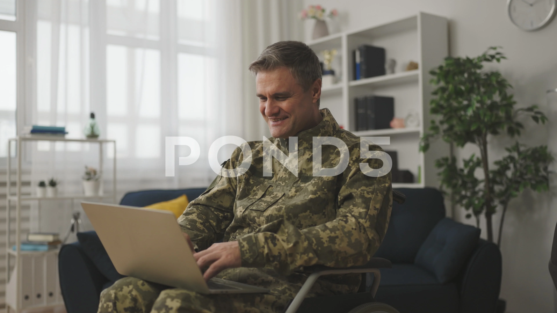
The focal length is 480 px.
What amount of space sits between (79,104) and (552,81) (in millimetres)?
2988

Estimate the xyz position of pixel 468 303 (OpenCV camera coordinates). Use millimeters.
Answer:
(849, 658, 2143)

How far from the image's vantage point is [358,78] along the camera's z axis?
3572mm

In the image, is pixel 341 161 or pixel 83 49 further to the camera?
pixel 83 49

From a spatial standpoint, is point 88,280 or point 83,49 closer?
point 88,280

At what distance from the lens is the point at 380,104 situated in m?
3.46

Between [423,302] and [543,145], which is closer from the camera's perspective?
[423,302]

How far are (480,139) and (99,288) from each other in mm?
2261

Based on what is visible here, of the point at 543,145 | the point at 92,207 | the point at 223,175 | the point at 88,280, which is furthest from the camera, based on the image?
the point at 543,145

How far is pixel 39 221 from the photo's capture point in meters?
3.15

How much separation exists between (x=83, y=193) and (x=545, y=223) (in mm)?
2941

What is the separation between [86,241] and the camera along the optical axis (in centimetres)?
215

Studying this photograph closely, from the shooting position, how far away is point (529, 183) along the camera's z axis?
2580mm

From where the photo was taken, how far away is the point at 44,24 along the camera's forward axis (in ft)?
10.5

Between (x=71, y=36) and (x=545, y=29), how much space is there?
3.00 meters

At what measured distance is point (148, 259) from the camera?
1.14 metres

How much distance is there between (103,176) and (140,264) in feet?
7.97

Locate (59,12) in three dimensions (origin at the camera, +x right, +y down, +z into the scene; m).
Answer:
(-1.48, -0.97, 3.22)

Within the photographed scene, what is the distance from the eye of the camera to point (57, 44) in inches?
127

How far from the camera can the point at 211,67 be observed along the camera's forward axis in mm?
3900

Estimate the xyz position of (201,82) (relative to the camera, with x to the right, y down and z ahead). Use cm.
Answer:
(-62, -60, 385)

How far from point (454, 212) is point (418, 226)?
0.69 m

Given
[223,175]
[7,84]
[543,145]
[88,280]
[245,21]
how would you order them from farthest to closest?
[245,21] > [7,84] > [543,145] > [88,280] > [223,175]
